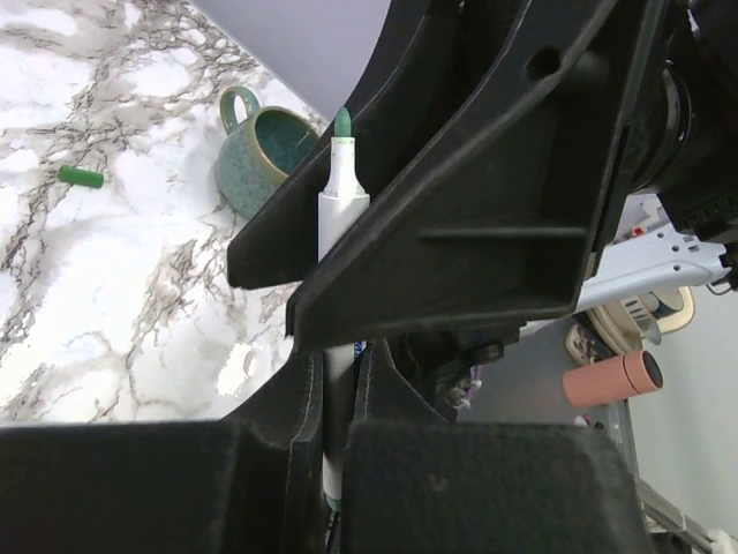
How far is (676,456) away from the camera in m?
1.821

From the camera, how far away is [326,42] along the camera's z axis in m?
0.612

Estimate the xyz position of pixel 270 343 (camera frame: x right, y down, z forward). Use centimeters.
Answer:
(-9.8, 5.8, 43.5)

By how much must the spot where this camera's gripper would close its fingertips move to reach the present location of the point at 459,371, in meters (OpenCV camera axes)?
(0.116, 0.092, 0.419)

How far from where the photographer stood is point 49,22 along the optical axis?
423 mm

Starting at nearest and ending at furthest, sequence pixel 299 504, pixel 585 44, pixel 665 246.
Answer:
pixel 299 504, pixel 585 44, pixel 665 246

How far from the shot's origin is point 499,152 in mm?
107

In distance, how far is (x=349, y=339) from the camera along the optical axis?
104 millimetres

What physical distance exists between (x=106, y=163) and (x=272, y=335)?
0.216 metres

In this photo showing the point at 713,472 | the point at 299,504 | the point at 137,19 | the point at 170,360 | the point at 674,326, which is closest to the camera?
the point at 299,504

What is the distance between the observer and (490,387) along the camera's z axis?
62.6 centimetres

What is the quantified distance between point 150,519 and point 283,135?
48.0 centimetres

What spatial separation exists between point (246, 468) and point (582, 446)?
28 millimetres

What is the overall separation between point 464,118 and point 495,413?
56.9cm

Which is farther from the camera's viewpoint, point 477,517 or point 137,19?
point 137,19

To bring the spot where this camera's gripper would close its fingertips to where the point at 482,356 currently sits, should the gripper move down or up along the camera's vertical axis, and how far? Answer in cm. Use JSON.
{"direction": "down", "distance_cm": 5.7}

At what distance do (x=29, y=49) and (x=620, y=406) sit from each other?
3.273 feet

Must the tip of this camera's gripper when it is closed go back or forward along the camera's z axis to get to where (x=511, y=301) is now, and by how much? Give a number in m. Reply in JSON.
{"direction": "back", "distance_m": 0.024}

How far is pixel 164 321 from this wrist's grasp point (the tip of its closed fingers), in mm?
284

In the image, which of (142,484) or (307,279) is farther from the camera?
(307,279)

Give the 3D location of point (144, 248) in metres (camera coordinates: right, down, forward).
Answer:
(-0.199, -0.030, 0.393)

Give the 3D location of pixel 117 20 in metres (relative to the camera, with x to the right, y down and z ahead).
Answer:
(-0.271, -0.278, 0.474)

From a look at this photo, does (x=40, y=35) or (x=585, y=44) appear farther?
(x=40, y=35)

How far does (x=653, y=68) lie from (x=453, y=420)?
0.495 metres

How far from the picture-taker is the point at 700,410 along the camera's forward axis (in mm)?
1822

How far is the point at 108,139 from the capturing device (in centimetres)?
41.2

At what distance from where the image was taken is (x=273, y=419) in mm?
76
